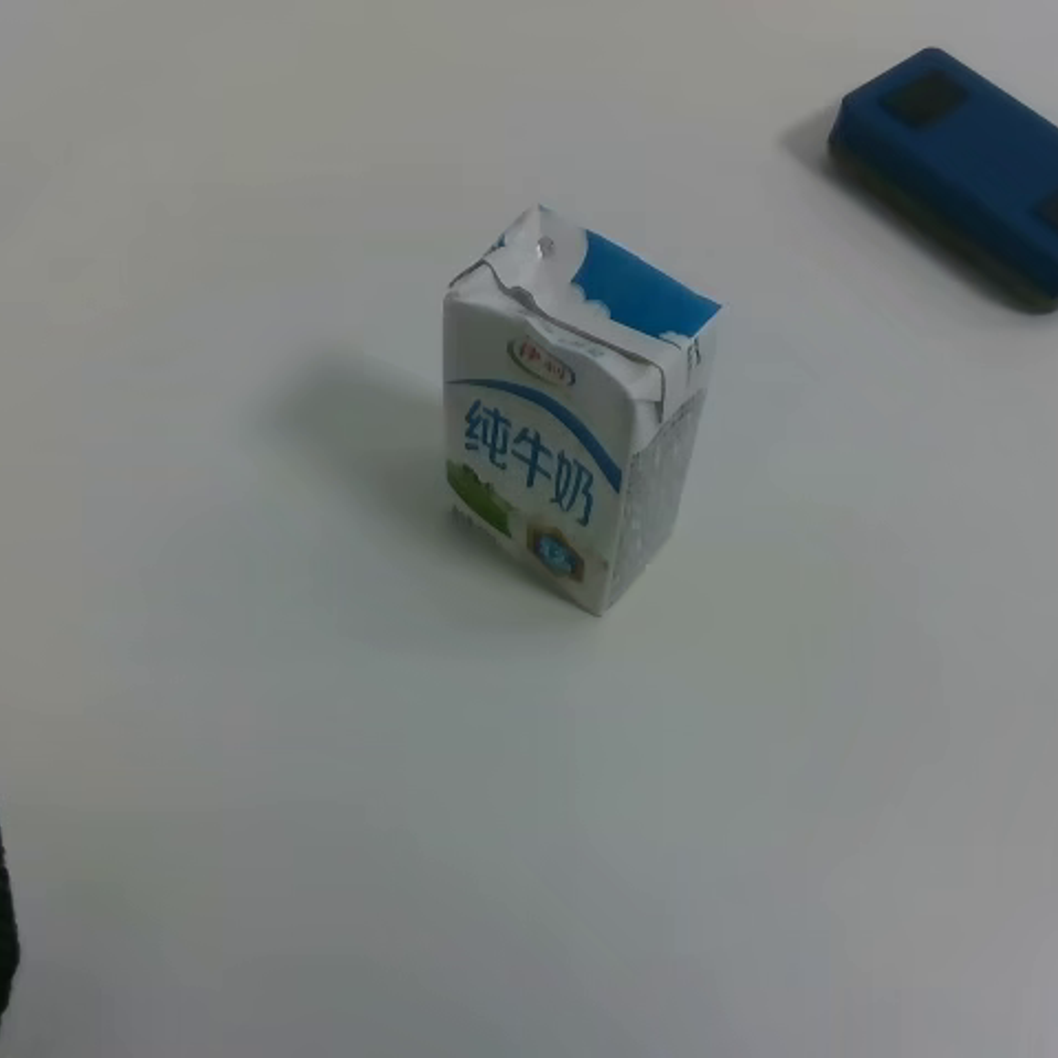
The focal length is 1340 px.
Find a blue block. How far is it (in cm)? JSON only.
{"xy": [995, 179], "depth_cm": 48.7}
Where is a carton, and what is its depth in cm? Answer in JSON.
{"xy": [571, 441], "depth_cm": 36.2}
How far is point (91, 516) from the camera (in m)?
0.426
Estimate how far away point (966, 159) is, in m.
0.491
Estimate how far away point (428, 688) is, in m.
0.397
